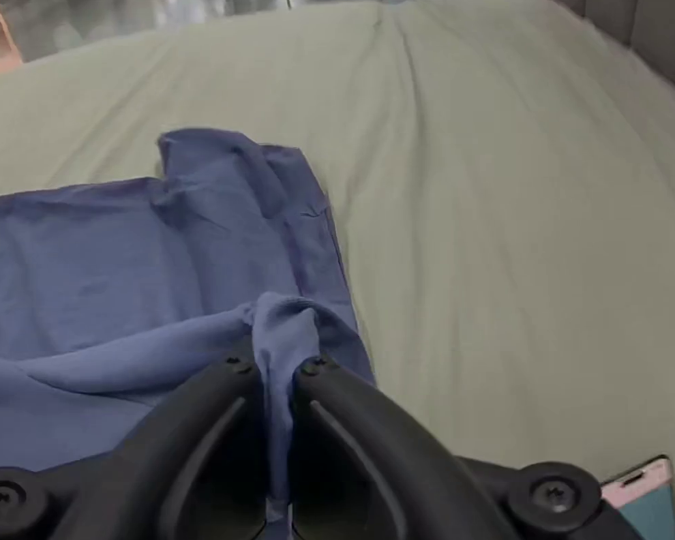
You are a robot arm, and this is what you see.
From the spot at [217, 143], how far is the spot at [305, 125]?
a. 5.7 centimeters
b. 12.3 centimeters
b. 12.3 centimeters
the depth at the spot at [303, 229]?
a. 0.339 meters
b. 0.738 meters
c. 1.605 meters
a. 0.339 meters
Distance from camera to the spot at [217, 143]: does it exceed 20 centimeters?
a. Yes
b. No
a. Yes
